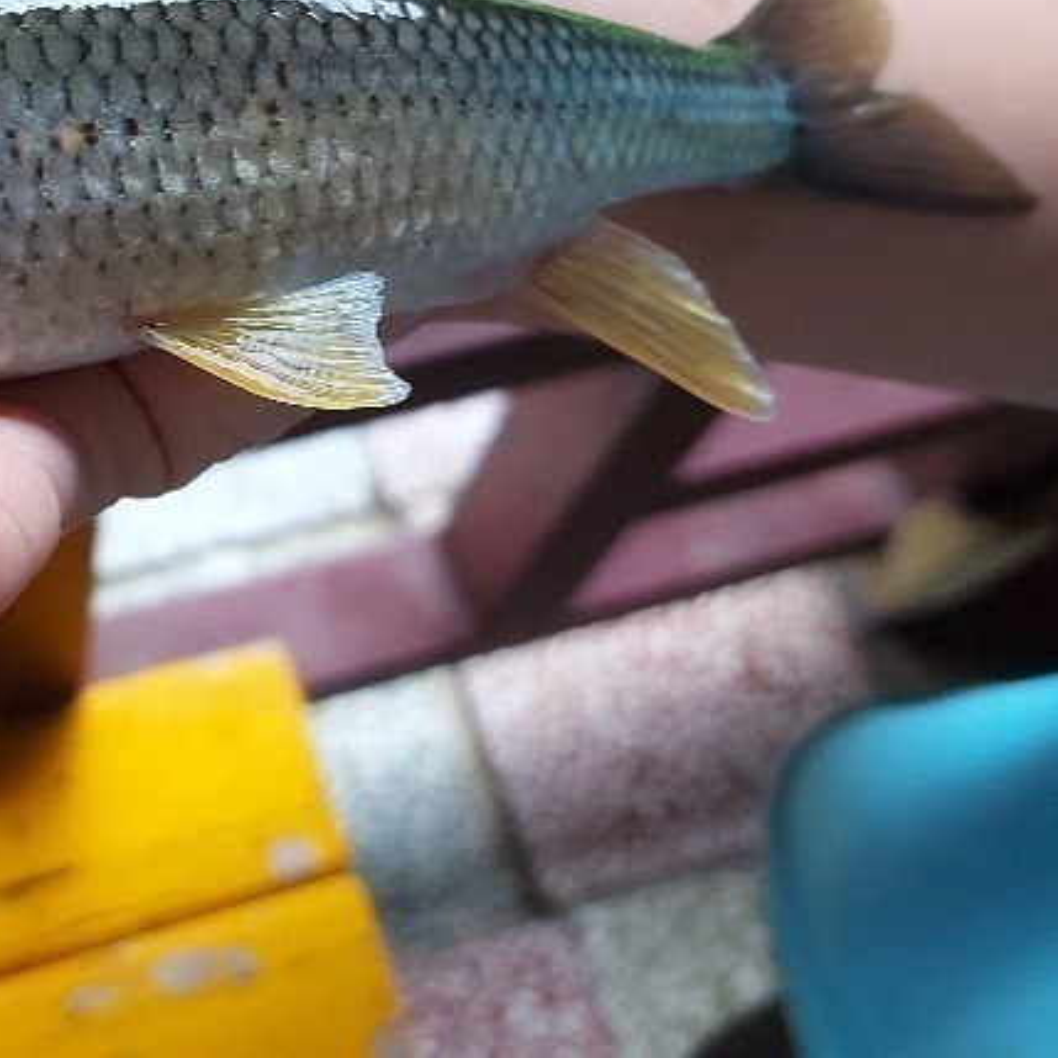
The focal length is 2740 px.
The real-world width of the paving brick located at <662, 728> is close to 111 mm.
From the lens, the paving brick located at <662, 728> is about 1135 mm away.
